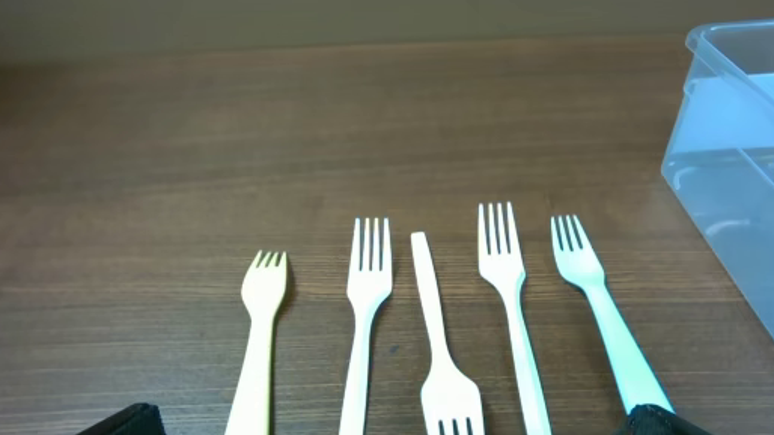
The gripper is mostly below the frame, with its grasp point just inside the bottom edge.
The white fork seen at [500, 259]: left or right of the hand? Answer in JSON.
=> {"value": "right"}
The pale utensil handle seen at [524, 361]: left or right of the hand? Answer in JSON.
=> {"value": "right"}
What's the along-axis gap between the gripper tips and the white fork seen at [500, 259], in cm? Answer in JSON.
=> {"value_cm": 20.0}
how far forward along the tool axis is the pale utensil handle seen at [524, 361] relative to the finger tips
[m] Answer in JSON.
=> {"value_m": 0.132}
